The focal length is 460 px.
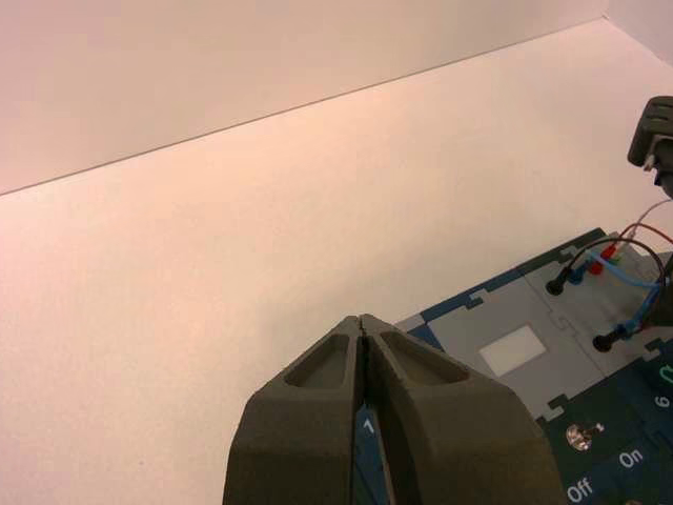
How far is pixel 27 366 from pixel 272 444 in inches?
17.86

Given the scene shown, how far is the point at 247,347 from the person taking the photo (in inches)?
17.22

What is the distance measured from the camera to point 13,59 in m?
0.430

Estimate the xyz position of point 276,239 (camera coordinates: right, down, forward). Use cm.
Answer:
(-6.7, -1.4, 50.5)

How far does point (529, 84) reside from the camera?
2.167 feet

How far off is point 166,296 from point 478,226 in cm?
34.9

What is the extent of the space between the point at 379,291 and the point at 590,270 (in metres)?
0.194

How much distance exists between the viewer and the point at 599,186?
1.836ft

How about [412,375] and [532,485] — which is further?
[412,375]

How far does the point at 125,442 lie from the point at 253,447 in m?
0.384

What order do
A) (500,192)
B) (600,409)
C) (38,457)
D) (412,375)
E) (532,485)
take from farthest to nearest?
(500,192)
(38,457)
(600,409)
(412,375)
(532,485)

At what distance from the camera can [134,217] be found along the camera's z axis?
1.691 ft

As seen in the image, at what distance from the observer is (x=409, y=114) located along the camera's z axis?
0.619m

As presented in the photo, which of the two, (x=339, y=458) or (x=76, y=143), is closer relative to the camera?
(x=339, y=458)

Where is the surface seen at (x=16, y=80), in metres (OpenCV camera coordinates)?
(-0.318, -0.171, 0.444)

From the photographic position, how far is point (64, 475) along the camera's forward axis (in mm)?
373

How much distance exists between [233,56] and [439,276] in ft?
1.123

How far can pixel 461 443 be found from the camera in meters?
0.071

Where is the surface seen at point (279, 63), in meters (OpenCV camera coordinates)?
(-0.070, -0.232, 0.557)

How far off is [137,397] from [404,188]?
14.26 inches

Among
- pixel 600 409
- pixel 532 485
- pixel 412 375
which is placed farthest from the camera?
pixel 600 409

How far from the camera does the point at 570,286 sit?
1.261ft

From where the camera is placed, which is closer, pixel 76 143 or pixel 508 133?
pixel 76 143
